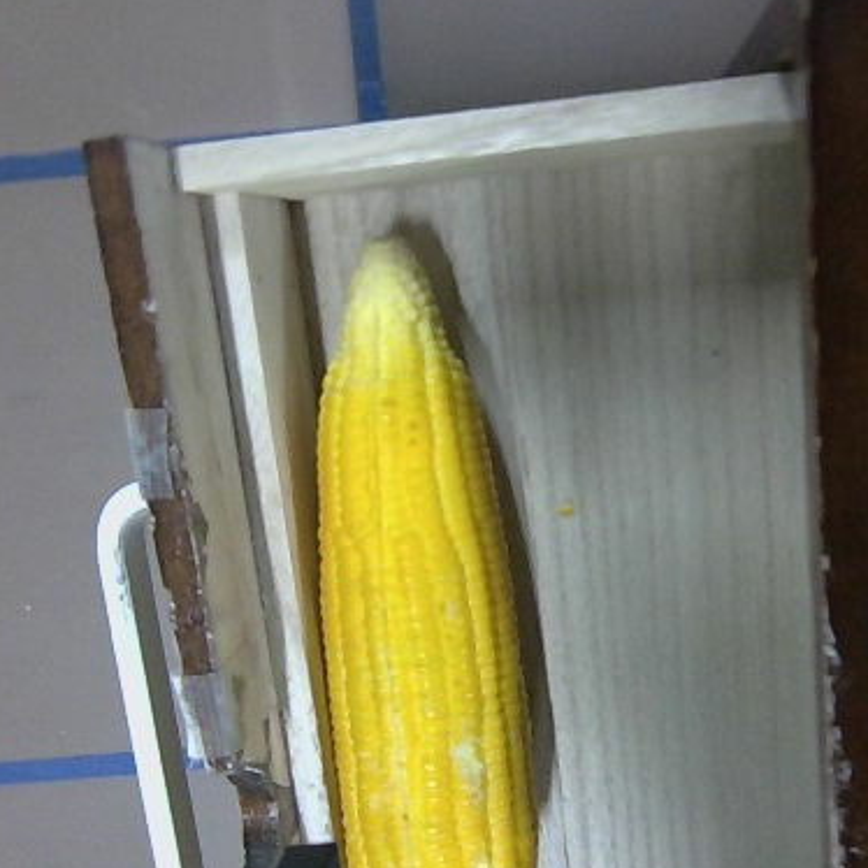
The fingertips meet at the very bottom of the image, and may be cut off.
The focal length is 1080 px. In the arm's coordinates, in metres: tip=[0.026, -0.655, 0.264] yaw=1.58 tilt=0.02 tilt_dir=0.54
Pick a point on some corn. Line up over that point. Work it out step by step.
Corn: pixel (425, 697)
Where the gripper would land: (622, 610)
Gap right in the picture ≈ -0.050 m
Gap up in the picture ≈ -0.010 m
Picture right, in the arm's axes = (cos(yaw), sin(yaw)) = (cos(1.58), sin(1.58)) = (-0.009, 1.000)
Picture up, in the arm's axes = (-sin(yaw), cos(yaw)) = (-1.000, -0.009)
Move = gap right · picture right + gap up · picture up = -0.050 · (-0.009, 1.000) + (-0.010) · (-1.000, -0.009) = (0.010, -0.050) m
New position = tip + move = (0.026, -0.655) + (0.010, -0.050) = (0.036, -0.705) m
Length of the move = √(0.010² + (-0.050)²) = 0.051 m
Lined up already (within 0.02 m)? 0.051 ≥ 0.02, so no
